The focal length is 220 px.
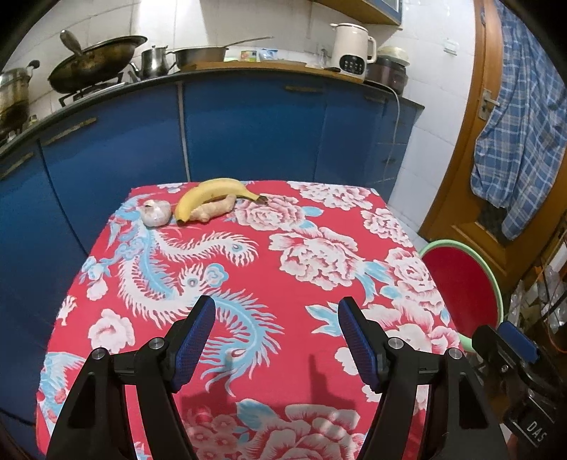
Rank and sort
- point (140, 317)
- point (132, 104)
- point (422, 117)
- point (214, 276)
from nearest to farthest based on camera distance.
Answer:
point (140, 317) → point (214, 276) → point (132, 104) → point (422, 117)

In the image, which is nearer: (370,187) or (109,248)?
(109,248)

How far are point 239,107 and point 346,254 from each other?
0.47 m

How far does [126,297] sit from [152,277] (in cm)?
4.6

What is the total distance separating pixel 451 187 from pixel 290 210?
1.13m

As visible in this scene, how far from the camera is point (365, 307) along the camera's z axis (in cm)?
24.5

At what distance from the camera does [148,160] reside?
45.2cm

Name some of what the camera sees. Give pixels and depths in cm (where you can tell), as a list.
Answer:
- red floral tablecloth [248,269]: 27.9 cm
- banana [209,193]: 36.8 cm
- garlic bulb [155,212]: 30.9 cm
- ginger root [214,211]: 34.4 cm
- white kettle [351,50]
- wok [94,67]

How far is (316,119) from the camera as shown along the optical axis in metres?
0.65

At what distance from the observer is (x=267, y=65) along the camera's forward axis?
0.43m

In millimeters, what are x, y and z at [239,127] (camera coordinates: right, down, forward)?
(-108, -316, 540)

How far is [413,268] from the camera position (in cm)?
29.7

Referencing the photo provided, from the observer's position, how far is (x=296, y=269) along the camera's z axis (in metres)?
0.28

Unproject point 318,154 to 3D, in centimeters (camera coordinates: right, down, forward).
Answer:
(14.7, -32.6, 76.3)

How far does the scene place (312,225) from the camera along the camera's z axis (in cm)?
35.4

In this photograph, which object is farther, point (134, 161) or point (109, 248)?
point (134, 161)

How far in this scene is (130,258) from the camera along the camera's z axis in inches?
10.77

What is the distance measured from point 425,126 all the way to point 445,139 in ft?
0.48
